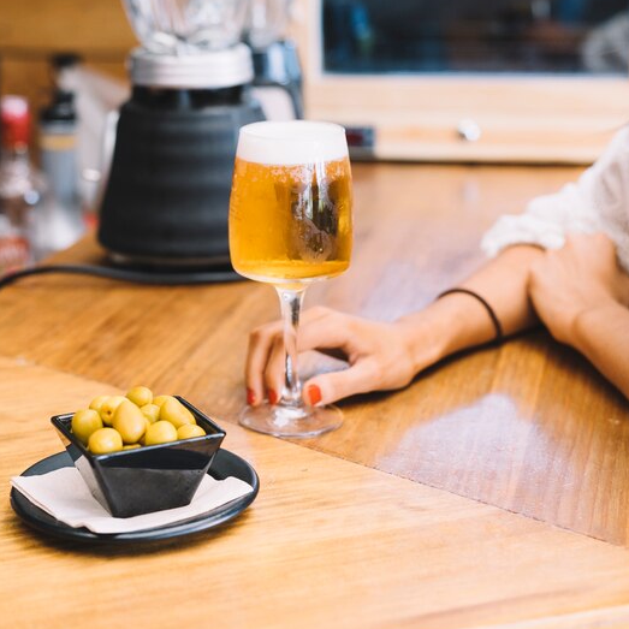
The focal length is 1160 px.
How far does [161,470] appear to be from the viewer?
2.59ft

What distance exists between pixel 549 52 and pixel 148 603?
5.77 ft

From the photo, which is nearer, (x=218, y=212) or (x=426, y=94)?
(x=218, y=212)

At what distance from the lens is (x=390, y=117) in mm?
2271

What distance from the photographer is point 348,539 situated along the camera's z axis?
810mm

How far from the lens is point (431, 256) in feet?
5.19

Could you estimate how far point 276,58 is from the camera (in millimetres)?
1912

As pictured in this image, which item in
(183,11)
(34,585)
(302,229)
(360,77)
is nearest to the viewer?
(34,585)

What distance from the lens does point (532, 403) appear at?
1093 mm

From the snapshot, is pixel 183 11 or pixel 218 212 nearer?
pixel 218 212

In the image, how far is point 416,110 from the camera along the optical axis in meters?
2.28

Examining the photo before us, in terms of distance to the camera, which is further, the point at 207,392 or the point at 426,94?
the point at 426,94

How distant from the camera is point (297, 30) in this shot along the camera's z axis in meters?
2.29

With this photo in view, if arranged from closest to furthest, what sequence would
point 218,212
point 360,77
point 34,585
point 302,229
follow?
1. point 34,585
2. point 302,229
3. point 218,212
4. point 360,77

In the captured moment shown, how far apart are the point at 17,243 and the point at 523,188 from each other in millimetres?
843

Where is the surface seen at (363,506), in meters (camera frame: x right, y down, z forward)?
(0.04, 0.14, 0.86)

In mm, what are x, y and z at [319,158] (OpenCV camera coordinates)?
(4, -130, 963)

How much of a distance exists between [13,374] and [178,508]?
387 mm

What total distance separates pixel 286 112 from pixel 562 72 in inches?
28.6

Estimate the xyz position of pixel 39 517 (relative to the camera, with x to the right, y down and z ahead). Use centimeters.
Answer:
(-19, 14, 80)

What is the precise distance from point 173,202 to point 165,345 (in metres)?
0.27

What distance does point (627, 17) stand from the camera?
2.18m

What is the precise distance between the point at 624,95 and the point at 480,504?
1.52 meters
